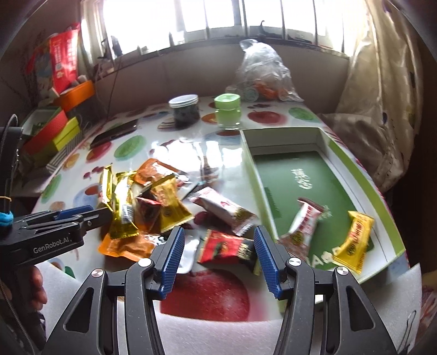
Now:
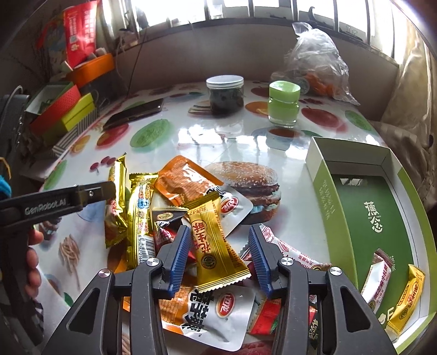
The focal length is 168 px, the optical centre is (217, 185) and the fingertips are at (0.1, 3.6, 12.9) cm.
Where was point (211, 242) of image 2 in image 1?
[168, 200]
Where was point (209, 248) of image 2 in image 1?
[167, 203]
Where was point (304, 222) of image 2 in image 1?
[237, 187]
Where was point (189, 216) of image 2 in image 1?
[155, 188]
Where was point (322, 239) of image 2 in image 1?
[250, 196]
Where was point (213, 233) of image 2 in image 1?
[169, 194]
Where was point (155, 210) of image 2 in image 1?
[134, 193]
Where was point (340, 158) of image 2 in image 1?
[270, 143]
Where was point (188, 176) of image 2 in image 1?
[156, 169]
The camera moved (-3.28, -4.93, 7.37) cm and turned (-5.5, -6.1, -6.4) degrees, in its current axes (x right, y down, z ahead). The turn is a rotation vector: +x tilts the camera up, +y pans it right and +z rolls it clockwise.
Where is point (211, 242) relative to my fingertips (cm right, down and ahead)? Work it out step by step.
Match in image 1: (168, 200)
Lens distortion: small
Corrected for the turn = (168, 200) rotated by (5.5, 6.1, 6.4) degrees = (187, 179)
Shift in y = 179 − 242 = -63 px
Pixels from centre = 179 − 185 = -6 px
Depth = (focal length × move down − pixels from centre × move ahead) ÷ shift = (168 × (-4.93) − (-6) × 7.37) ÷ (-63) = (-828.24 − (-44.22)) ÷ (-63) = -784.02 ÷ (-63) = 12.4 cm
Right of the camera = (x − centre x) × depth ÷ focal length = (211 − 217) × 12.4 ÷ 168 = -0.4 cm
Down from the camera = (y − centre y) × depth ÷ focal length = (242 − 185) × 12.4 ÷ 168 = 4.2 cm
From the fingertips = (right, down, depth) − fingertips = (-0.4, 4.2, 12.4) − (0.1, 3.6, 12.9) = (-0.5, 0.6, -0.5) cm
Between the fingers? yes
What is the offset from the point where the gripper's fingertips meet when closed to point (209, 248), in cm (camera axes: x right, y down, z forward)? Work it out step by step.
Match in image 1: (167, 203)
Lens distortion: small
Corrected for the turn = (167, 203) rotated by (5.5, 6.1, 6.4) degrees = (185, 182)
Shift in y = 182 − 248 = -66 px
Pixels from centre = 182 − 185 = -3 px
Depth = (focal length × move down − pixels from centre × move ahead) ÷ shift = (168 × (-4.93) − (-3) × 7.37) ÷ (-66) = (-828.24 − (-22.11)) ÷ (-66) = -806.13 ÷ (-66) = 12.2 cm
Right of the camera ≈ -0.6 cm
Down from the camera ≈ 4.8 cm
From the fingertips = (right, down, depth) − fingertips = (-0.6, 4.8, 12.2) − (0.1, 3.6, 12.9) = (-0.7, 1.2, -0.7) cm
Between the fingers? yes
